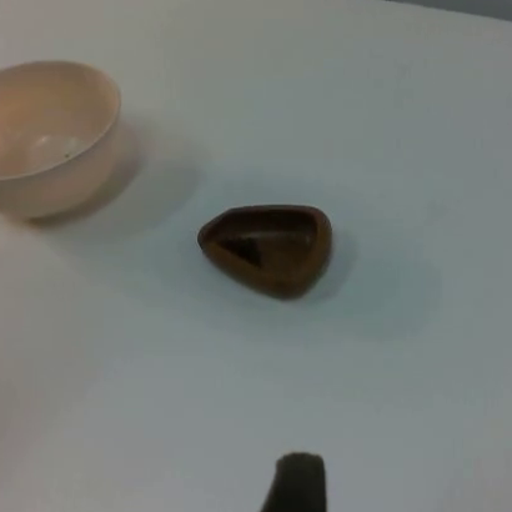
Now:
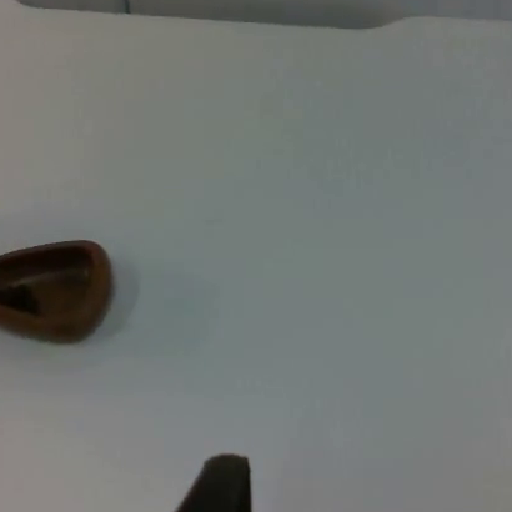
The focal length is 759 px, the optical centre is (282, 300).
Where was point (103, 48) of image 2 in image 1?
[359, 30]
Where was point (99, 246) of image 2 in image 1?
[324, 214]
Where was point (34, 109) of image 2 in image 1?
[286, 80]
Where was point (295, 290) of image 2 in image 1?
[509, 291]
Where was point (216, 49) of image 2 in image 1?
[471, 42]
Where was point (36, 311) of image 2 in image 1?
[259, 265]
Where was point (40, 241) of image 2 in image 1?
[272, 202]
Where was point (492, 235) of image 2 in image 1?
out of view
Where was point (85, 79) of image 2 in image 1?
[338, 58]
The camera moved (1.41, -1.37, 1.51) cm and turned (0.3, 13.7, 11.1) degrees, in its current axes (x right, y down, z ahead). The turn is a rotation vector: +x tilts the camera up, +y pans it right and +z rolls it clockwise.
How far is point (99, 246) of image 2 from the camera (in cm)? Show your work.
Same point in image 1: (324, 214)
Lens distortion: small
Corrected for the turn = (324, 214) rotated by (-0.3, -13.7, -11.1) degrees = (125, 228)
Shift in x = 125 − 99 = 26 px
Pixels from centre = 125 − 282 = -157 px
Depth = (focal length × move right − pixels from centre × move ahead) ÷ shift = (759 × 1.41 − (-157) × 1.51) ÷ 26 = (1070.19 − (-237.07)) ÷ 26 = 1307.26 ÷ 26 = 50.3 cm
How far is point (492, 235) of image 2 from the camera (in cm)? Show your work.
Same point in image 1: out of view, so can't triangulate
Depth by eye ≈ 53.3 cm
